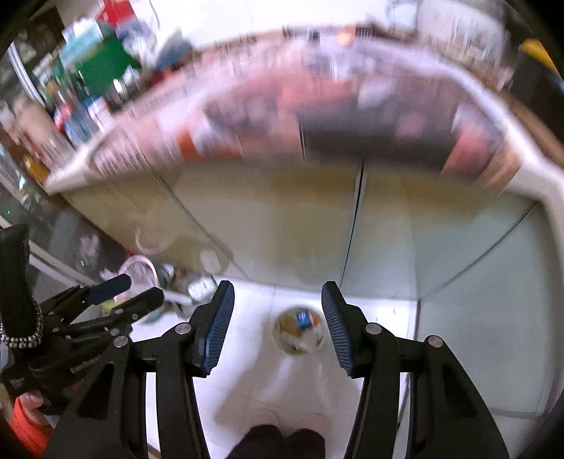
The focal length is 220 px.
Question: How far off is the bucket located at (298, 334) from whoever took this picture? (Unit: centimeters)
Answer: Its depth is about 73.3 centimeters.

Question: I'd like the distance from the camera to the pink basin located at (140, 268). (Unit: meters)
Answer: I'd say 0.879 meters.

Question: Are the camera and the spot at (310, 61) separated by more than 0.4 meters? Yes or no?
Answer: no

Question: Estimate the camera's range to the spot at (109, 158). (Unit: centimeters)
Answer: About 25.2 centimeters from the camera.

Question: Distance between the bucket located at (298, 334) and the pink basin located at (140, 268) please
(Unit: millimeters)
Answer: Close to 768 millimeters.

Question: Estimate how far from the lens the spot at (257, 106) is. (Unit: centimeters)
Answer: Looks like 19.3 centimeters.

